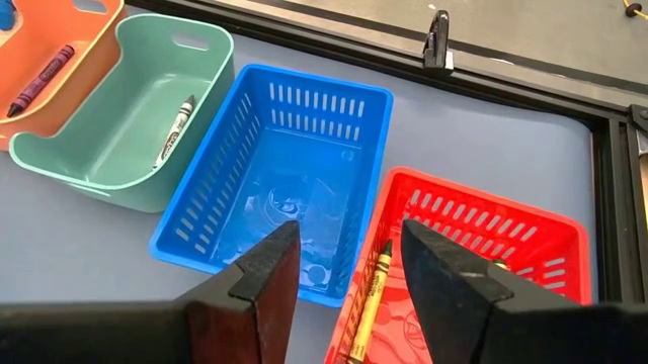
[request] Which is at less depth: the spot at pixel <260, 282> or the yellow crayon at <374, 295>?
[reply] the spot at pixel <260, 282>
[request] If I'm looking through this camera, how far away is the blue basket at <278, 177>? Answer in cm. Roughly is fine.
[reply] 26cm
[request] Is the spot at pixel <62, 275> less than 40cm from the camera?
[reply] yes
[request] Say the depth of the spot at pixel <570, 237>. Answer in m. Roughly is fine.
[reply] 0.18m
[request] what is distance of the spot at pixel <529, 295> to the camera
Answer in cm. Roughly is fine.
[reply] 6cm
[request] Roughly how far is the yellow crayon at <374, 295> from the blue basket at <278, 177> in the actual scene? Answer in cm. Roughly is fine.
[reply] 11cm
